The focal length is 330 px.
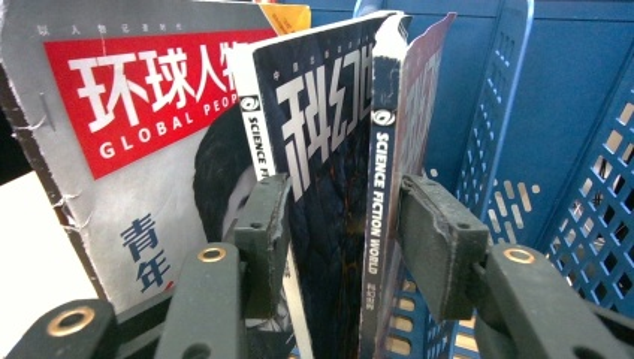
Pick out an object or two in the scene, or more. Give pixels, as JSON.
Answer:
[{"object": "Science Fiction World magazine", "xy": [337, 150]}]

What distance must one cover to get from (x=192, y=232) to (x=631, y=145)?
263 mm

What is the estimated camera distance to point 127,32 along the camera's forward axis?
131 millimetres

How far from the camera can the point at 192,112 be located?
0.563ft

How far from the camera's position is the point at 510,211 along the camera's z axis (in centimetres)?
28.4

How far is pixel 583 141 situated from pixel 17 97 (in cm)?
32.1

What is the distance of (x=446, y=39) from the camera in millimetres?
234

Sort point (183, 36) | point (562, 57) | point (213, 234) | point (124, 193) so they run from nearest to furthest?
point (124, 193)
point (183, 36)
point (213, 234)
point (562, 57)

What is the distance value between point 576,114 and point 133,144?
0.283 metres

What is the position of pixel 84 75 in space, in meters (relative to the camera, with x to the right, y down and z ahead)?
(-0.083, -0.037, 0.115)

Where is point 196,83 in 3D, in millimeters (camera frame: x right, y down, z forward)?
(-63, -51, 173)

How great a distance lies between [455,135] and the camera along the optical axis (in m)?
0.263

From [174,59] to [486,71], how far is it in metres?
0.205

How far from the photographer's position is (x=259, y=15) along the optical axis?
220 mm

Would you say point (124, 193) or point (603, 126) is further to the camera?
point (603, 126)

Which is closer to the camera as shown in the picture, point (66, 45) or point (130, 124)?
point (66, 45)

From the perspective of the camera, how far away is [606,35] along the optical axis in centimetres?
20.7

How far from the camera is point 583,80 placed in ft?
0.724
